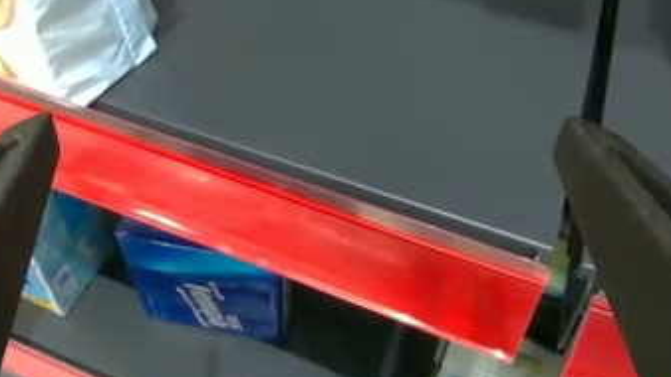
Is the shelf at pixel [417, 0] more distant from the camera than 0.2 m? Write 1 for yes and 0 for no.
Answer:
1
Range to the point at [336, 125] in metres? No need to be exact.
Answer:
~0.28 m
Need depth of the red lip at pixel [276, 231] from the camera. Report lengths in metres. No need to be exact.
Answer:
~0.27 m
the point at [600, 145] further than 0.051 m from cam
Write 1 for yes and 0 for no.
Answer:
1
Using depth, how far is the point at [114, 38] from the shelf at pixel [417, 0] in metres? No need to be exact.
Answer:
~0.15 m
please estimate depth for the point at [479, 262]
Report lengths in metres. No need to be exact.
Answer:
~0.25 m
Can you tell how far the point at [437, 139] is from the camera in metres? No need to be exact.
Answer:
~0.28 m
Which sits in front relative to the camera, the point at [223, 336] or the point at [668, 294]?
Answer:
The point at [668, 294]
